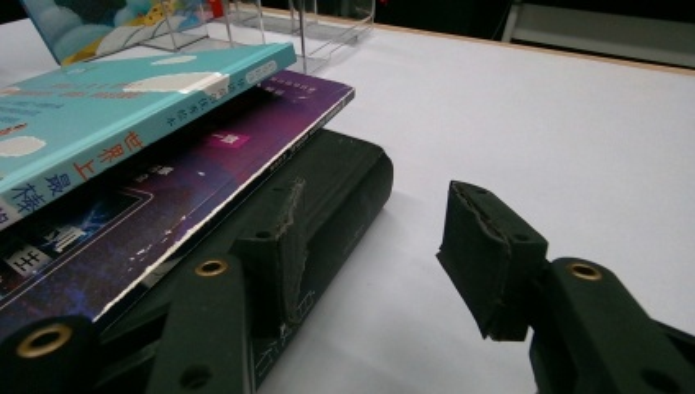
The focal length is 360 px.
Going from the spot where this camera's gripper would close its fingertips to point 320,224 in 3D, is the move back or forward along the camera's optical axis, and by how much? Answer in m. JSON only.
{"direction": "forward", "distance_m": 0.024}

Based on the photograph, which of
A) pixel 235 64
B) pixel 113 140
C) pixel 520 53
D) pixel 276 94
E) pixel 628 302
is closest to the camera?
pixel 628 302

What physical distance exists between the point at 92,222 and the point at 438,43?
1.206ft

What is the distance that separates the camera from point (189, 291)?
6.2 centimetres

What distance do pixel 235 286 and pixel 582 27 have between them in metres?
1.939

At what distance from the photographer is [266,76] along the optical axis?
0.168 metres

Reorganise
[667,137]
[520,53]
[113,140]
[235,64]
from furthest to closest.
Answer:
[520,53] > [667,137] > [235,64] > [113,140]

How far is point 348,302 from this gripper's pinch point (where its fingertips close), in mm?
56

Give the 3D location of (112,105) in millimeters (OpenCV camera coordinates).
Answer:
(-99, -39, 150)

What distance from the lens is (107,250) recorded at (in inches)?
4.52

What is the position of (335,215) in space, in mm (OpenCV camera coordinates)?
(-5, 8, 141)

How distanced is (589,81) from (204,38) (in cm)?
39.0

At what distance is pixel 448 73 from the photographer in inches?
12.88

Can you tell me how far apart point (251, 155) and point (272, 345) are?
8.1 centimetres

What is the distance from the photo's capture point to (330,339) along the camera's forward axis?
139 mm

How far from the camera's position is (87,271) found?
4.28 inches

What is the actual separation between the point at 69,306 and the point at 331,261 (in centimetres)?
8.4

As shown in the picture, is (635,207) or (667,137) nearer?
(635,207)

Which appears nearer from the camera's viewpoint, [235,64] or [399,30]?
[235,64]

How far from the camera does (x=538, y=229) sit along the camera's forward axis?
0.183 meters

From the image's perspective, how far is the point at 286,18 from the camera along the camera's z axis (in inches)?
17.78

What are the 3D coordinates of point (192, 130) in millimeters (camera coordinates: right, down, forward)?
(-73, -32, 169)

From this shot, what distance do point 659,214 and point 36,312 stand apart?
0.271m

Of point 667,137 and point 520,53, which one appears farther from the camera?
point 520,53

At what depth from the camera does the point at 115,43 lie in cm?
37.1

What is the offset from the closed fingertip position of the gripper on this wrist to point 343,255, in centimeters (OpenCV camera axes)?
(-1.0, 1.8, 3.8)

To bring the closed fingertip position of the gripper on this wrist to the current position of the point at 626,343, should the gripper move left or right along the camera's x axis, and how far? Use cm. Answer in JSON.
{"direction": "right", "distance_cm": 3.3}
